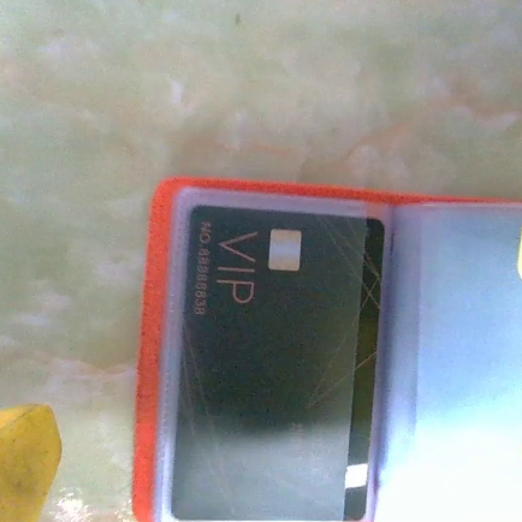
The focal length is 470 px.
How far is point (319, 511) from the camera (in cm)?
13.4
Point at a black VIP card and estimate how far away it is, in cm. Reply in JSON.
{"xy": [283, 284], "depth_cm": 13.1}
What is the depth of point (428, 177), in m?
0.148
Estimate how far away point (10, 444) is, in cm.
7.8
